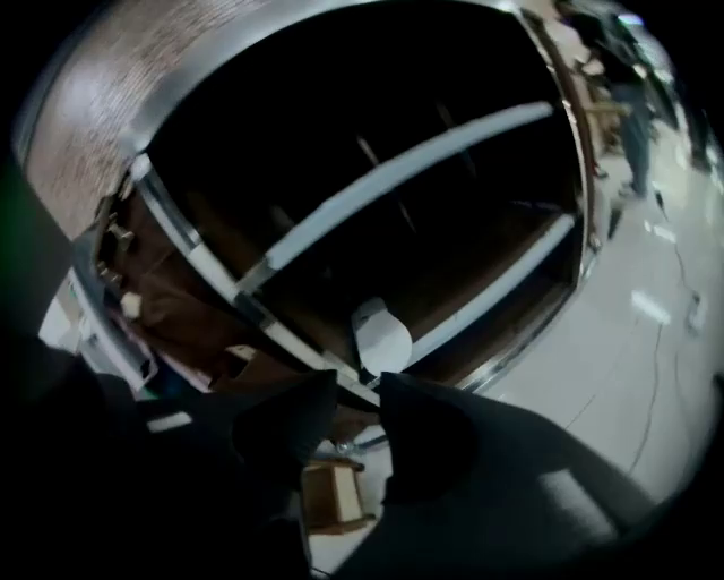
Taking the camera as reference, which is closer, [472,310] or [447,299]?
[472,310]

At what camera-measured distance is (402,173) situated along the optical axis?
0.611ft

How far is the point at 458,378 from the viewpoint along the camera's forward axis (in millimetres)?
468

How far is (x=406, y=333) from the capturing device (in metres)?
0.324

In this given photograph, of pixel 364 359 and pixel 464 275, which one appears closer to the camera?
pixel 364 359

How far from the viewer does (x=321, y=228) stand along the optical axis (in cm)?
19.7

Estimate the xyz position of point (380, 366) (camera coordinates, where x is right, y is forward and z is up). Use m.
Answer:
(0.037, 0.316, -0.152)

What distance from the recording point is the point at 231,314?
204 millimetres

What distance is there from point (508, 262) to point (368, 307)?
0.379 metres

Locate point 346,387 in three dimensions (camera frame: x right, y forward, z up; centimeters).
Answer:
(-2.6, 27.8, -17.6)

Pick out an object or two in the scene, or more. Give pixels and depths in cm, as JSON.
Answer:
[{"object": "slipper", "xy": [382, 334], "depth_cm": 35.7}]

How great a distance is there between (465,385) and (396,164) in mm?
610

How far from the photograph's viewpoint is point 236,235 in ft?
0.727

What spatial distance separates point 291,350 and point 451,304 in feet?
1.072

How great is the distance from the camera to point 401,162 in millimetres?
183

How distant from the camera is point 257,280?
0.638 feet

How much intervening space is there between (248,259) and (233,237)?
0.045 m

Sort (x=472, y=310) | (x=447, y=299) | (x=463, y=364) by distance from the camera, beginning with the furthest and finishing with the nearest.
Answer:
1. (x=463, y=364)
2. (x=447, y=299)
3. (x=472, y=310)
